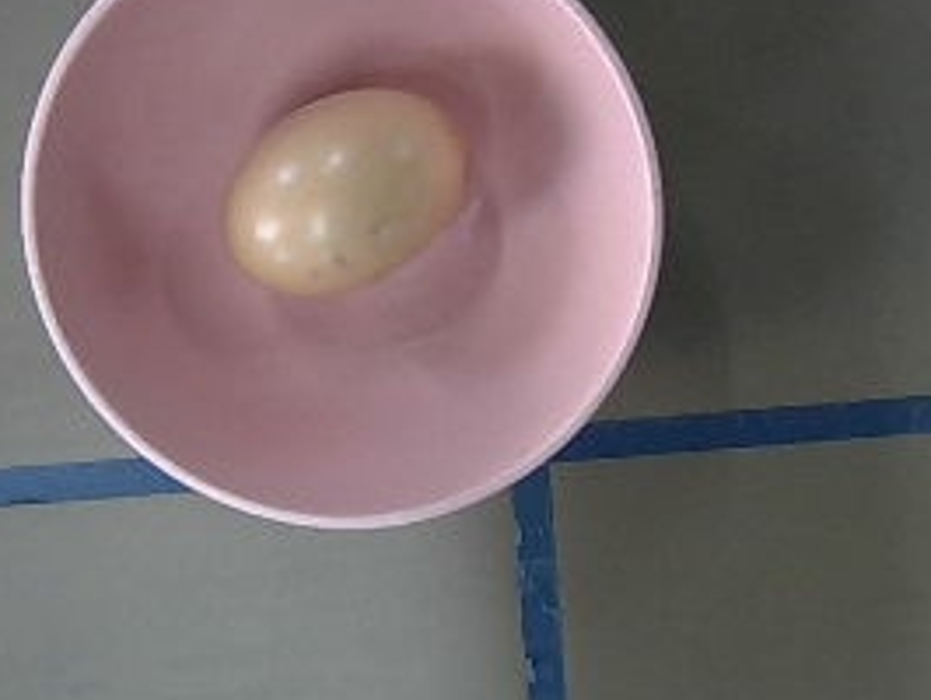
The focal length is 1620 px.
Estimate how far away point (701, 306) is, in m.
0.403
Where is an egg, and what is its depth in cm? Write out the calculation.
Position in the image: (351, 180)
Endpoints: (257, 277), (433, 101)
Apparent size = √((433 − 257)² + (277 − 101)²) = 249 px
True size ≈ 5.6 cm
Depth = focal length × true size / apparent size = 1620 × 5.6 / 249 = 36.4 cm
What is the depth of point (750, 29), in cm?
39.0
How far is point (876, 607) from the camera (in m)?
0.419
